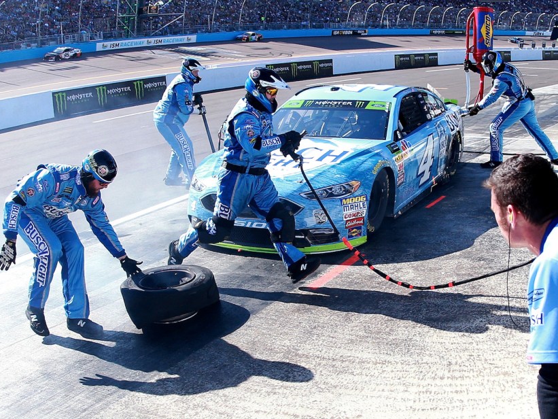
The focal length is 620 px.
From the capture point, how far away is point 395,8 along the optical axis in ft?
184

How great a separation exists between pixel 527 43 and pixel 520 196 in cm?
5362

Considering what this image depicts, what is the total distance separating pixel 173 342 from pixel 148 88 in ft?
63.1

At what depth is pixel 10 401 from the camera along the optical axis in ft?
14.1

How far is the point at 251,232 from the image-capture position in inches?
263

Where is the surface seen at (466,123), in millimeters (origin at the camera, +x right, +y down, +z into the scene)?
(4950, -2268, 16170)

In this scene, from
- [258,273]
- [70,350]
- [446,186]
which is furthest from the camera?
[446,186]

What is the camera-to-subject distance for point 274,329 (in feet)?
17.1

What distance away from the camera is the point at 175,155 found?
10305mm

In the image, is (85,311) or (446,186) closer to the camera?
(85,311)

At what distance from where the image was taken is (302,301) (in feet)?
18.9

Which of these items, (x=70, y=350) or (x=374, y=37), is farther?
(x=374, y=37)

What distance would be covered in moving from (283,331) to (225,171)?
1.80 metres

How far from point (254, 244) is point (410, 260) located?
1697 mm

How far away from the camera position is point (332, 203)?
6.50 meters

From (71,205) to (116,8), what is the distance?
40.6 metres

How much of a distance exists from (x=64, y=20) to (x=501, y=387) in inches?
1573

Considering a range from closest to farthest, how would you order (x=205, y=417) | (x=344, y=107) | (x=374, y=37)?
(x=205, y=417) < (x=344, y=107) < (x=374, y=37)

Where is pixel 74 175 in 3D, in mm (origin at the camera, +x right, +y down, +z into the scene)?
(-1754, -294, 5301)

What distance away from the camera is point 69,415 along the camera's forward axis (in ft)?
13.4

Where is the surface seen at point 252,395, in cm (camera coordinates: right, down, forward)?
(-18, 128, 423)

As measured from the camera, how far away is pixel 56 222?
5.53 m
